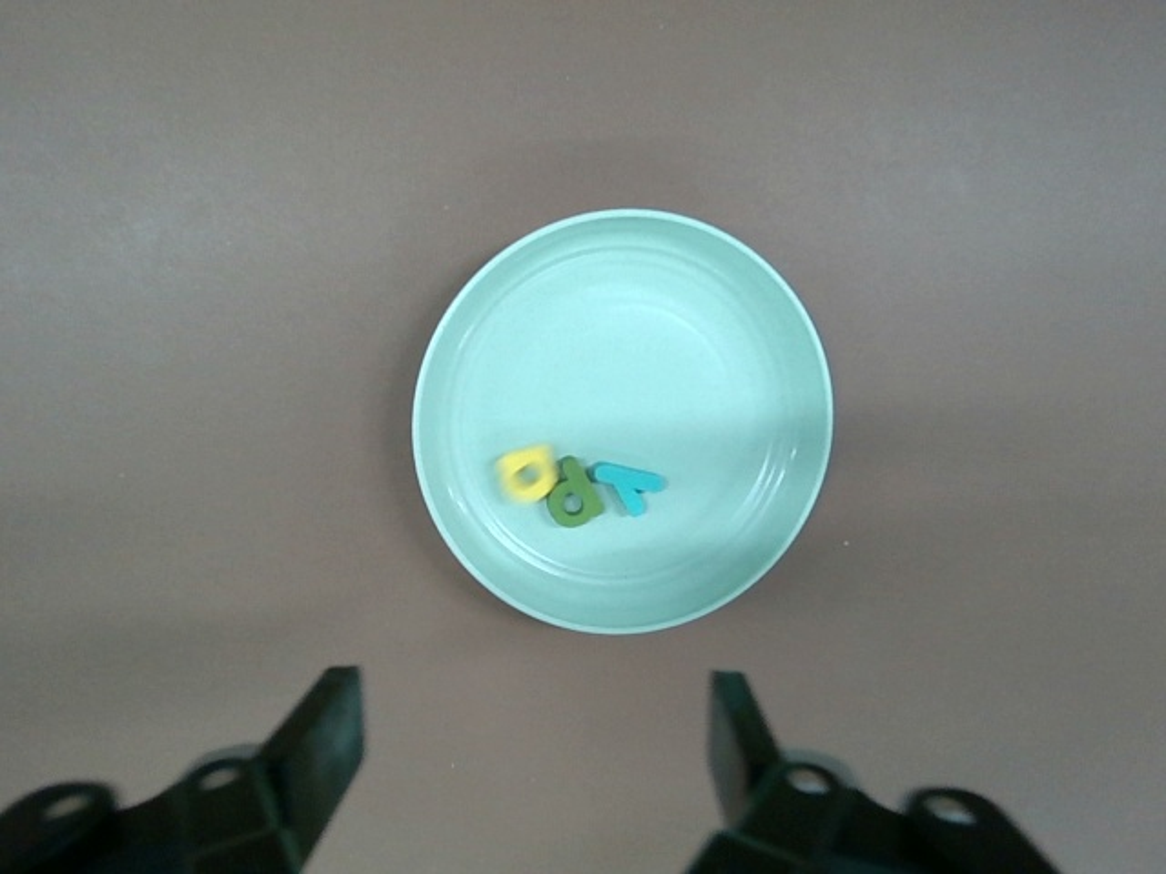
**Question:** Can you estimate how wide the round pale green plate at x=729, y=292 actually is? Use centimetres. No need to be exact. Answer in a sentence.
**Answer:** The round pale green plate at x=729, y=292 measures 20 centimetres across.

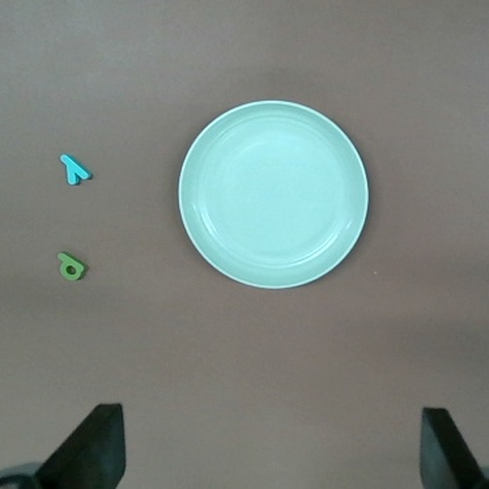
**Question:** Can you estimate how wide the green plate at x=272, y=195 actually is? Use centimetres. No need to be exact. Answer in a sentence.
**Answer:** The green plate at x=272, y=195 measures 20 centimetres across.

